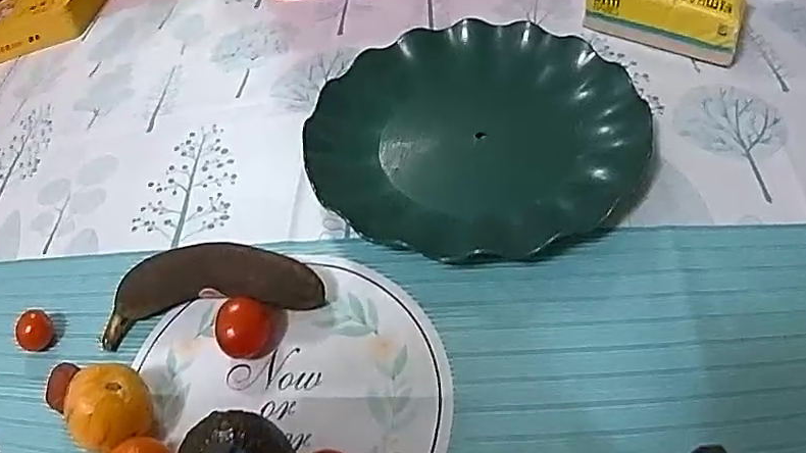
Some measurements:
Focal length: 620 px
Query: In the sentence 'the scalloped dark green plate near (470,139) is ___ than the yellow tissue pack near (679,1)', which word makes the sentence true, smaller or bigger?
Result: bigger
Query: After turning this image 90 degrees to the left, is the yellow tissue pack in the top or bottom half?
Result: top
